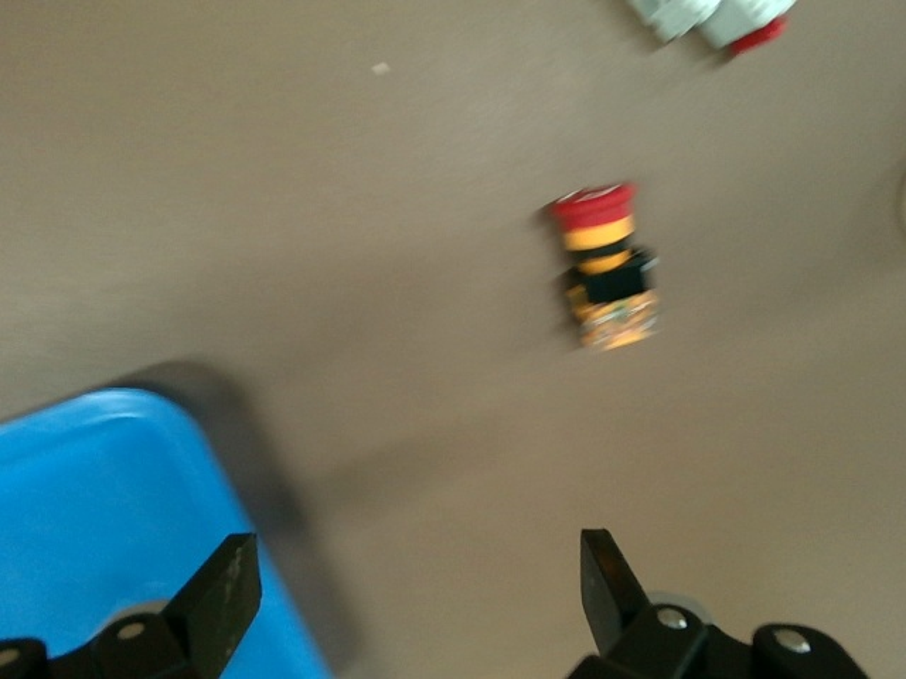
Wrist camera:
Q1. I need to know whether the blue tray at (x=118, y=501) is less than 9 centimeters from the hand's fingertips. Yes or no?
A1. no

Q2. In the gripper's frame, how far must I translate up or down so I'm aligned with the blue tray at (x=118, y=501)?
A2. down by 4.1 centimeters

